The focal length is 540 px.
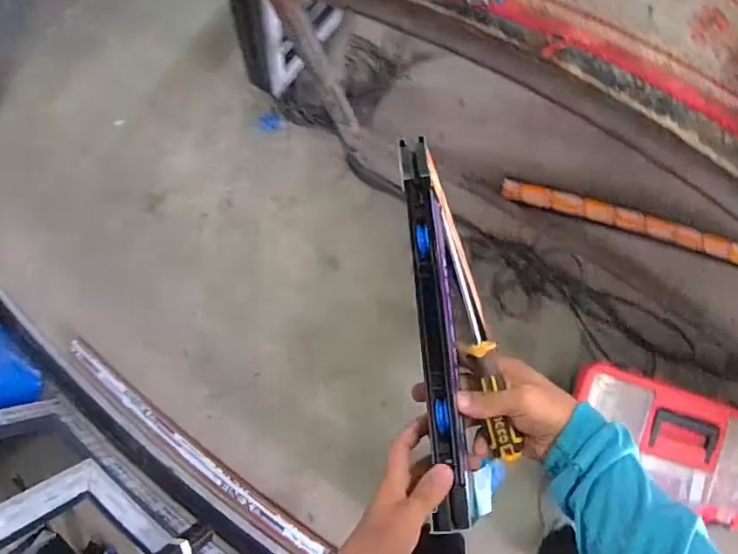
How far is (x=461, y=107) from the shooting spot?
131.3 centimetres

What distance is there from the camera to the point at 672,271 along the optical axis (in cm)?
114.5

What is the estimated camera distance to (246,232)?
53.92 inches

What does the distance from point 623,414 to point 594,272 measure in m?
0.377

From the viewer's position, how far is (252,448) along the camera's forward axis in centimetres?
124.9

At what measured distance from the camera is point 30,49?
170.9 centimetres

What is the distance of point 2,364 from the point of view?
1.244 meters

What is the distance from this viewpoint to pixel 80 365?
135.2 centimetres

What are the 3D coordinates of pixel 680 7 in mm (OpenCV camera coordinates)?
(352, -332, 499)

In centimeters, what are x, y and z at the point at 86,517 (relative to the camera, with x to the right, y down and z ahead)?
(-130.4, 102.8, 201.7)

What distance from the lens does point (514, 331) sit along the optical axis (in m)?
1.213

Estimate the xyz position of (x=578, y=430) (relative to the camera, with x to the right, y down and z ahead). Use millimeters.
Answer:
(167, 119, 393)

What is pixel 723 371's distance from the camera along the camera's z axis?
109.4cm
